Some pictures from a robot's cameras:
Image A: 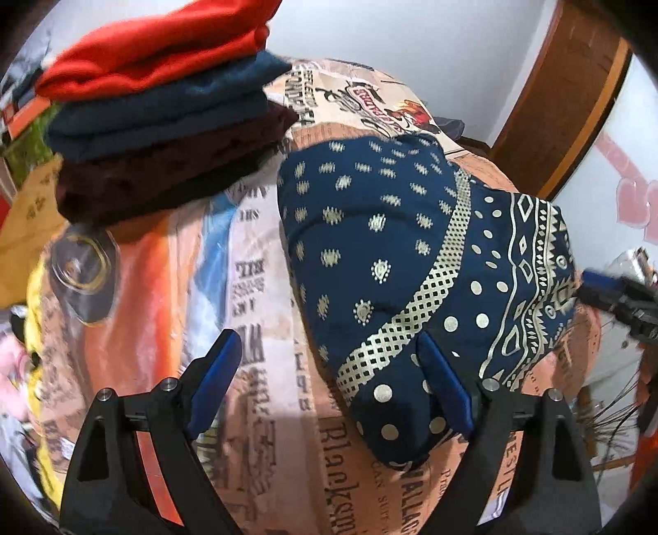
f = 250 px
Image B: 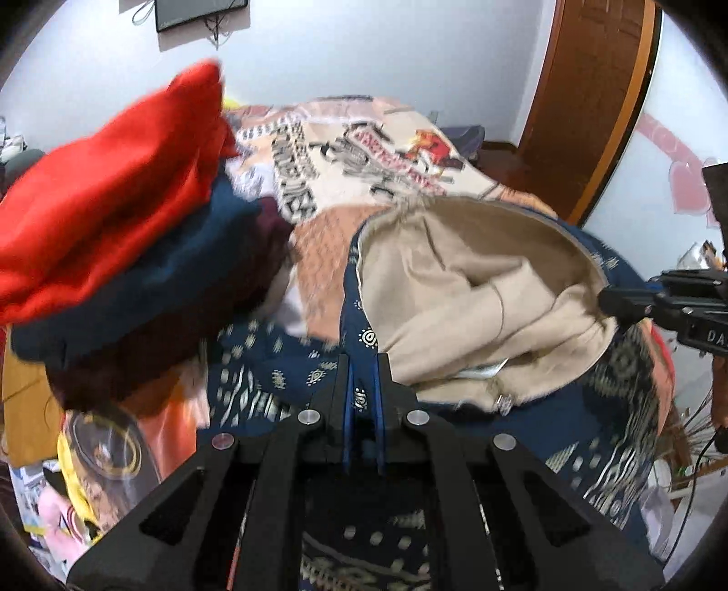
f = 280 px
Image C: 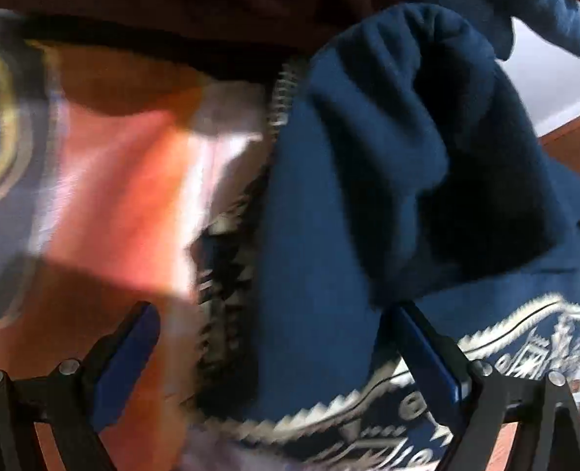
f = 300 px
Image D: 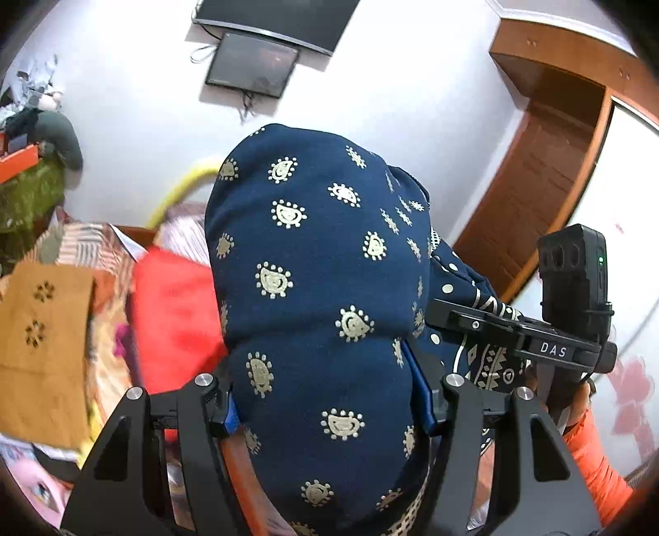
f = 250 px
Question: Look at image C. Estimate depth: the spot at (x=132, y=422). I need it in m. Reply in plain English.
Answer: The depth is 0.089 metres.

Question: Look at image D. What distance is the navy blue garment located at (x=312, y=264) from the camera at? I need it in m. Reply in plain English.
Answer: It's 0.083 metres away.

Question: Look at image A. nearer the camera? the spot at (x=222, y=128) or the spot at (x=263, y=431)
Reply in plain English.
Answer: The spot at (x=263, y=431) is closest.

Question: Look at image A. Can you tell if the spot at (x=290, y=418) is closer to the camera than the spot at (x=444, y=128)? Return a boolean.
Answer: True

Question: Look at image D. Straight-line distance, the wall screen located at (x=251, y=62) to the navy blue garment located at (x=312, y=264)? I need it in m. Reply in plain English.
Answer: That's roughly 1.242 metres.

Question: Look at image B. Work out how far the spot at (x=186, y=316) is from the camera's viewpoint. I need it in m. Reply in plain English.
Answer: About 0.182 metres.

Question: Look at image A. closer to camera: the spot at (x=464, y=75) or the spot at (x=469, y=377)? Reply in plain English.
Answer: I'd say the spot at (x=469, y=377).

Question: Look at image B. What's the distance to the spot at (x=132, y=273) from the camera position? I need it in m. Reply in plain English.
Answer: 0.118 metres, roughly.

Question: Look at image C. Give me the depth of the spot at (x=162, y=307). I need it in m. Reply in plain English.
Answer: 0.106 metres from the camera.

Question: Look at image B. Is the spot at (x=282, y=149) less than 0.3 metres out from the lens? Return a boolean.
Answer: False

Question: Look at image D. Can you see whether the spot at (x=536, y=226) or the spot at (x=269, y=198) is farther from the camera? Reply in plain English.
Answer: The spot at (x=536, y=226), by depth.

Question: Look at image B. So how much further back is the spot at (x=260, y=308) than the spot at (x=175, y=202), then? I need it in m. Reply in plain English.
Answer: Around 0.152 metres, I think.

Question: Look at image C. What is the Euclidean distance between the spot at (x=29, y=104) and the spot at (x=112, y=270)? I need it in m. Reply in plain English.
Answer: About 0.070 metres.

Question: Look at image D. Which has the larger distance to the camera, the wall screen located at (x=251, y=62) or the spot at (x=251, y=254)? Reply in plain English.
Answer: Farther: the wall screen located at (x=251, y=62)

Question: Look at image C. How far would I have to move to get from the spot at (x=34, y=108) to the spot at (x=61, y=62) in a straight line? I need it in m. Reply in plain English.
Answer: Best guess: 0.024 metres.

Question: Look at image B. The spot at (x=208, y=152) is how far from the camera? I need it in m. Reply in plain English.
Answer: It's roughly 0.133 metres from the lens.

